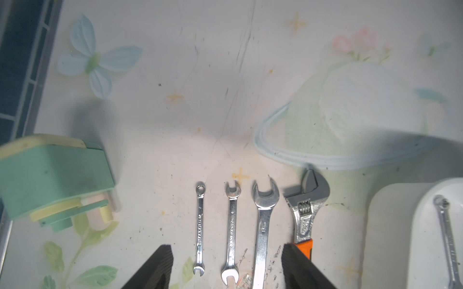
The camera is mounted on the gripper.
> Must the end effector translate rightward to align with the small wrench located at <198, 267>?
No
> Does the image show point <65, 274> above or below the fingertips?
Below
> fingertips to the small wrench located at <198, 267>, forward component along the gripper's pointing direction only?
Around 6.6 cm
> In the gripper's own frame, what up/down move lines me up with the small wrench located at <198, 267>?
Down: 13.5 cm
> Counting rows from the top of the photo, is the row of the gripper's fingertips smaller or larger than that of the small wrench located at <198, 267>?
Smaller
